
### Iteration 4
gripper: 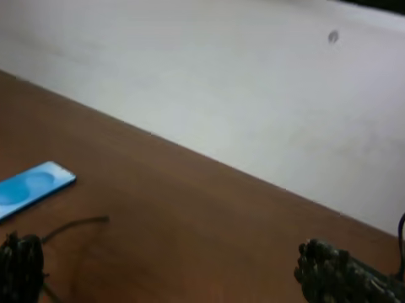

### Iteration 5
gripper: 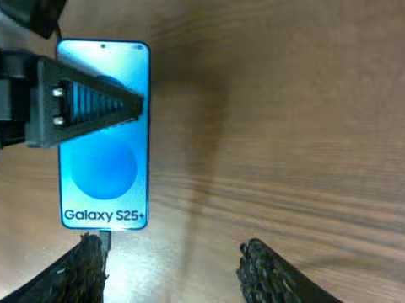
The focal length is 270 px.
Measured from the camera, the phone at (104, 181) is 19.0 cm away.
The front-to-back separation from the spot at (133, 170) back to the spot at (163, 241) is 8.1 cm.
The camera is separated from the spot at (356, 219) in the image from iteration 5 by 18.9 cm.
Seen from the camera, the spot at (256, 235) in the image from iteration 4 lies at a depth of 49.3 cm.
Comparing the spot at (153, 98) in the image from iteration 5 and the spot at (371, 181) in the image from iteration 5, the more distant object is the spot at (153, 98) in the image from iteration 5.
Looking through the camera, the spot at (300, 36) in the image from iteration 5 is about 21.0 cm away.
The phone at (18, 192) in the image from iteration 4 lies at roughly 40.6 cm from the camera.
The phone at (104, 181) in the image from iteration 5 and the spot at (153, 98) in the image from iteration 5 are 12.5 cm apart.
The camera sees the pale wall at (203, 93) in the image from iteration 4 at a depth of 64.6 cm.
